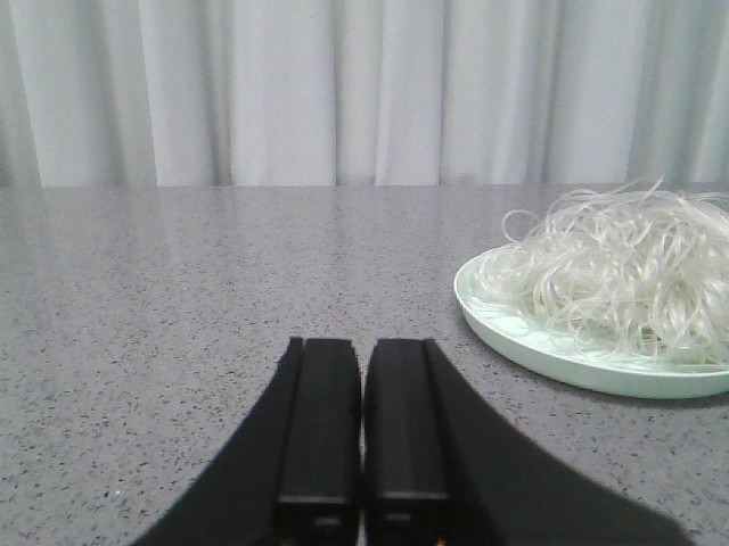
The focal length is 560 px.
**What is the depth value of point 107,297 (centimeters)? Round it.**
Maybe 39 cm.

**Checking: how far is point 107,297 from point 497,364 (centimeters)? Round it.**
27 cm

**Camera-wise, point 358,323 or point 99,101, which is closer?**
Point 358,323 sits closer.

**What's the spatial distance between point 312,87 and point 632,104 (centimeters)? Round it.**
It comes to 39 cm.

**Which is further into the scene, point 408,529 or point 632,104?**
Point 632,104 sits farther back.

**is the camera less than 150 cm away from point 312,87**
Yes

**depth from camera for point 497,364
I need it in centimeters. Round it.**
About 31 cm from the camera.

